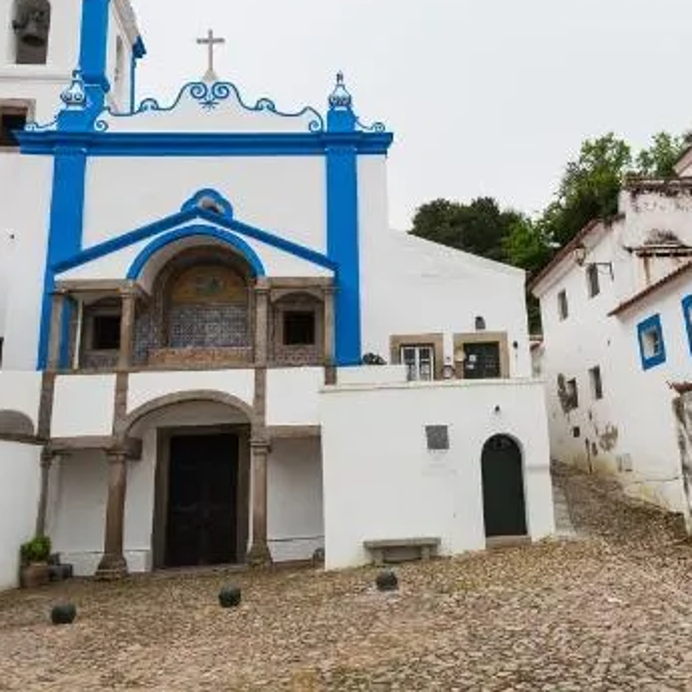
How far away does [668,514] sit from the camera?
1521 centimetres

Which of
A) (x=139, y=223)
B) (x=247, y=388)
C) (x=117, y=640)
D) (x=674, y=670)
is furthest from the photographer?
(x=139, y=223)

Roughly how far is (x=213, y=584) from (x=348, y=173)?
1049 centimetres

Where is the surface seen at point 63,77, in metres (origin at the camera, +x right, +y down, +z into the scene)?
(-8.24, -7.92, 23.37)

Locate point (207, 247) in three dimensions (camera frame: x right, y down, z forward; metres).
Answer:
(-3.24, -2.36, 18.83)

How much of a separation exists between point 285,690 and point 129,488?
12.3 m

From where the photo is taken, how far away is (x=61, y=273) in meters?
17.7

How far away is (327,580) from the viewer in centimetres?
1327

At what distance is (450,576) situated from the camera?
39.2 ft

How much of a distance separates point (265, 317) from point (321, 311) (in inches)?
86.8

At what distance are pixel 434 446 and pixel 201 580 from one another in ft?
16.5

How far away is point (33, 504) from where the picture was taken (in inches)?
655

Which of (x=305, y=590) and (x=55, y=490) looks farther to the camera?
(x=55, y=490)

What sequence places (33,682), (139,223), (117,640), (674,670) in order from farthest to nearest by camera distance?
(139,223) > (117,640) > (33,682) > (674,670)

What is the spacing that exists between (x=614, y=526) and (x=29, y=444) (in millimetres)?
11515

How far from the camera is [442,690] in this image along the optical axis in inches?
245

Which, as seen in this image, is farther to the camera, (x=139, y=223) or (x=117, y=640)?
(x=139, y=223)

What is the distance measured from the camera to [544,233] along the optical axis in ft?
109

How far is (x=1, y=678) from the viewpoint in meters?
8.25

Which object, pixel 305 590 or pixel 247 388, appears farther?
pixel 247 388

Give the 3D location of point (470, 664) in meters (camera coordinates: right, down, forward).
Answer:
(1.09, 2.74, 6.90)

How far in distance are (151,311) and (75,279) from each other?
2056mm

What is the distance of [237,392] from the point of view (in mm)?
16789
